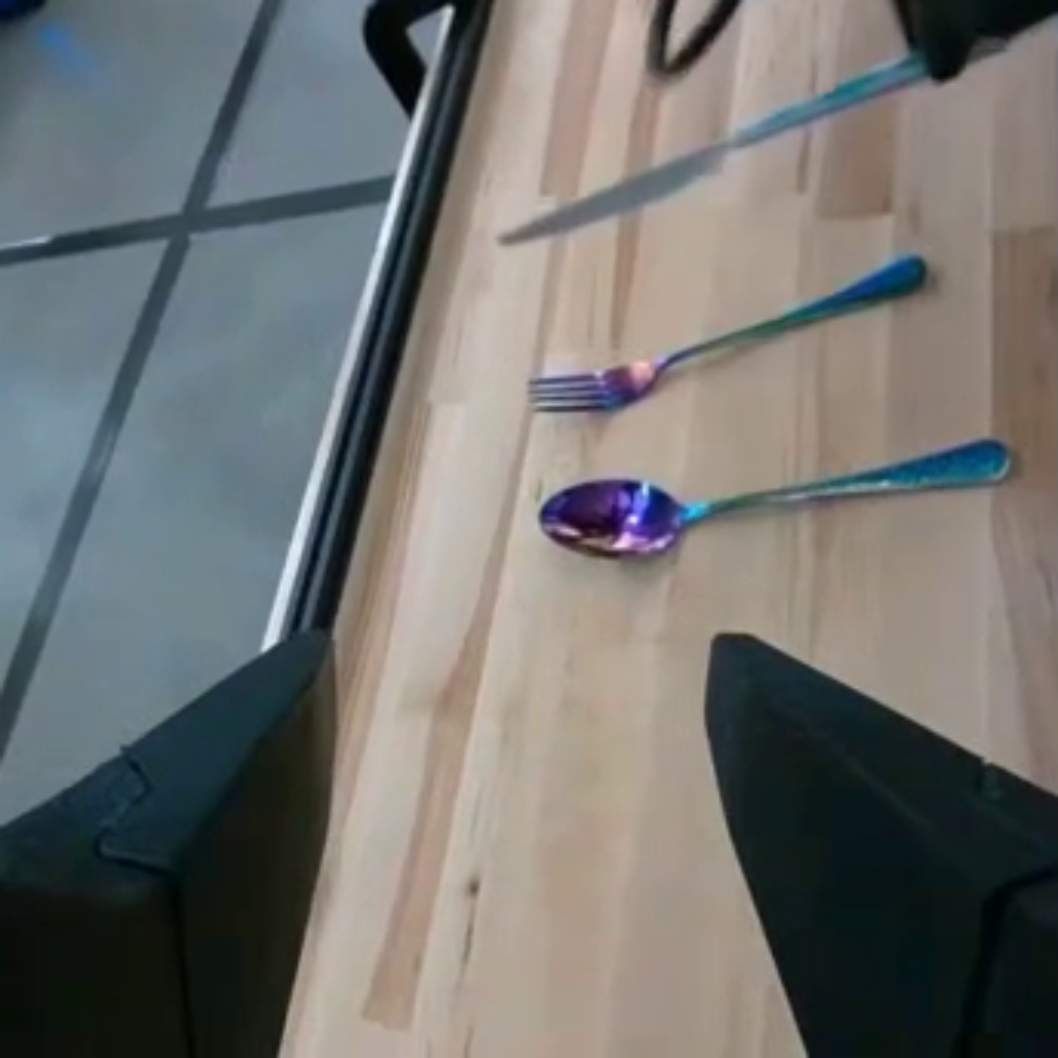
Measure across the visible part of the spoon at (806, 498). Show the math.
Physical size ≈ 20.1 cm
Edge pixels: (543, 526), (1005, 478)
Apparent size = √((1005 - 543)² + (526 - 478)²) = 464 px
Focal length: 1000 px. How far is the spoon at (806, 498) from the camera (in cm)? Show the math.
Depth = focal length · physical size / apparent size = 1000 · 20.1 / 464 = 43.3 cm
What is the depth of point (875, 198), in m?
0.505
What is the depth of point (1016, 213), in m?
0.467
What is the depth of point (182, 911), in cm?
6.2
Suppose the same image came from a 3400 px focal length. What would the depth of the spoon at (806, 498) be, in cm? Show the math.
Depth = focal length · physical size / apparent size = 3400 · 20.1 / 464 = 147.3 cm
